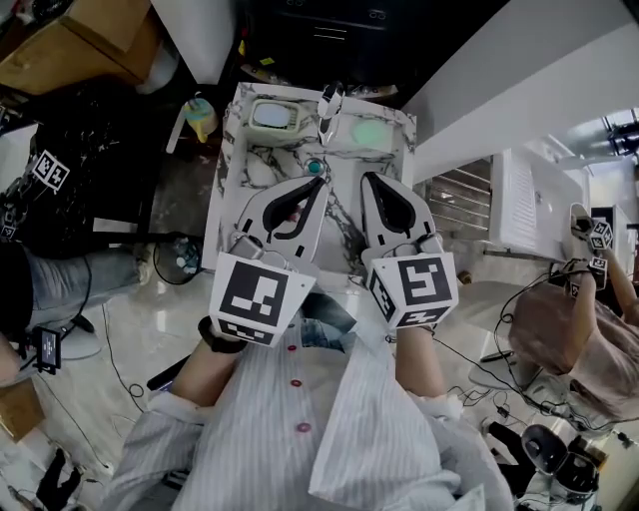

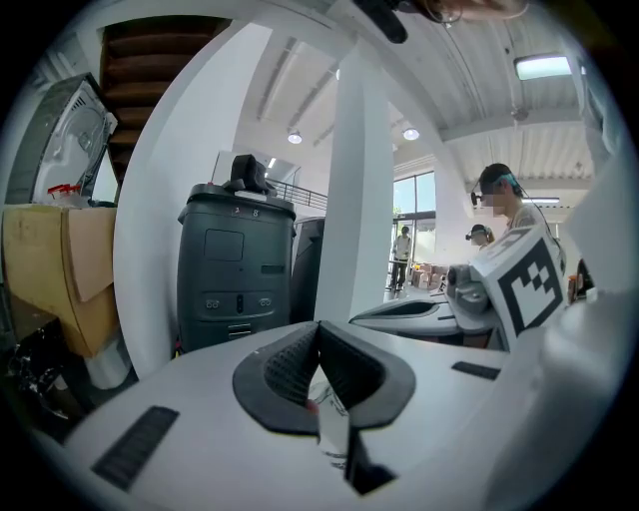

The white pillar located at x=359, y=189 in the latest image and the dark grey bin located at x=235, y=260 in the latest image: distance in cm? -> roughly 56.8 cm
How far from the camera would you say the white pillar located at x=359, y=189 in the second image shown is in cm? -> roughly 52.2 cm
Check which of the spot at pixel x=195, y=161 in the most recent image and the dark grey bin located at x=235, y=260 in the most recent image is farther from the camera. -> the spot at pixel x=195, y=161 in the most recent image
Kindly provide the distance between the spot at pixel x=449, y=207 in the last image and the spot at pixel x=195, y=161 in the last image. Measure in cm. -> roughly 610.7 cm
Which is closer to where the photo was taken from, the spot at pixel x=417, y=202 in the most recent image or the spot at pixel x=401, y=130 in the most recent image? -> the spot at pixel x=401, y=130 in the most recent image
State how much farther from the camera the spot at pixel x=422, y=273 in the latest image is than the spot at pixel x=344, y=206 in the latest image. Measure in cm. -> roughly 349.2 cm
